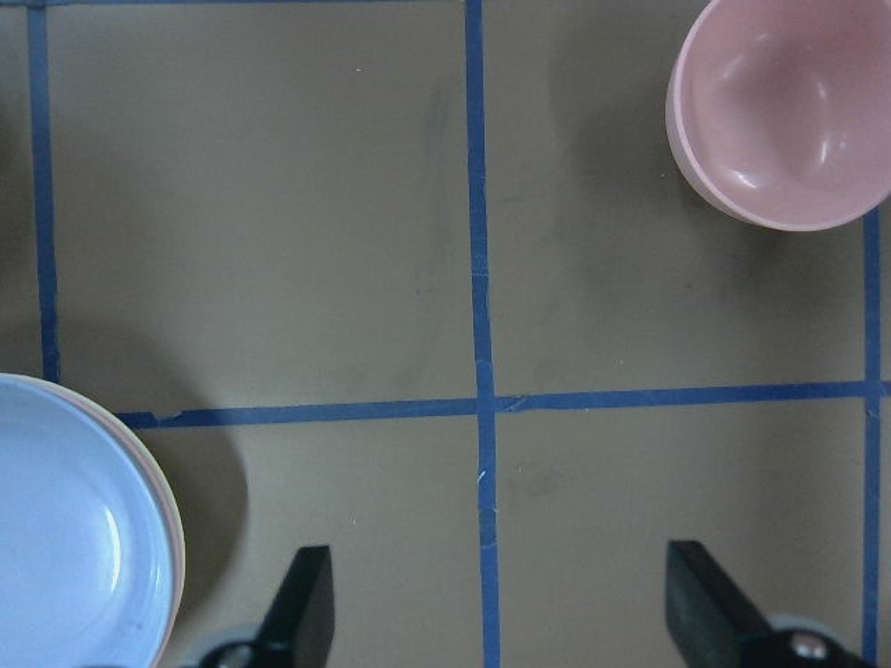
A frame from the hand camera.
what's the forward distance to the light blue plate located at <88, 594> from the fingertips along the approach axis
To be level with the light blue plate located at <88, 594>, the gripper must still advance 0.192 metres.
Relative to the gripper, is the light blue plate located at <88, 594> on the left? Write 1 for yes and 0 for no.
1
